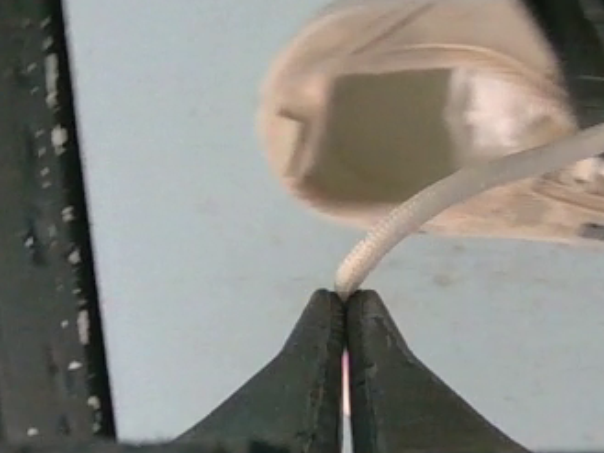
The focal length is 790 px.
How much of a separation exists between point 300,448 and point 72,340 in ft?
0.915

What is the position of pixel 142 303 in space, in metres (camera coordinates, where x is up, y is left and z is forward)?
(-0.031, 0.065, 0.329)

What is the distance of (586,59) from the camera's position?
16.9 cm

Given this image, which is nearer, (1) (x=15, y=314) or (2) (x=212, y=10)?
(2) (x=212, y=10)

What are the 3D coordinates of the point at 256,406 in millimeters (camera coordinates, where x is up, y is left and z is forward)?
(-21, 5, 91)

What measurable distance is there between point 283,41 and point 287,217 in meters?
0.067

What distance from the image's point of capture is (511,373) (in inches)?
11.72

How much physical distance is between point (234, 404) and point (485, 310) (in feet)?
0.709

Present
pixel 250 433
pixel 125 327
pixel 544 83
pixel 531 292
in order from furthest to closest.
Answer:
pixel 125 327 > pixel 531 292 > pixel 544 83 > pixel 250 433

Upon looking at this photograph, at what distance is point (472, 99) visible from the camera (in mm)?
228

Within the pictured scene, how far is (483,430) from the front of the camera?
3.31 inches

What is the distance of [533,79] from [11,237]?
8.94 inches

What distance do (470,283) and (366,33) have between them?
4.55 inches

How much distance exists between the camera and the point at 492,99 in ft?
0.733

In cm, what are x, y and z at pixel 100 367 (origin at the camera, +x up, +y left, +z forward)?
(-5.9, 8.4, 33.9)

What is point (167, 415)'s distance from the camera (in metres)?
0.336

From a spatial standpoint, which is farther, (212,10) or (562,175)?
(212,10)

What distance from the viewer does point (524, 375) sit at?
297 mm

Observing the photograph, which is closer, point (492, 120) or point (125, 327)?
point (492, 120)

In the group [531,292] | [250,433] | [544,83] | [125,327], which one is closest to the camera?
[250,433]

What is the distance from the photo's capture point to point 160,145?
31.4cm

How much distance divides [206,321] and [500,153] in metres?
0.148

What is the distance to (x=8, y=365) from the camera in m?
0.348
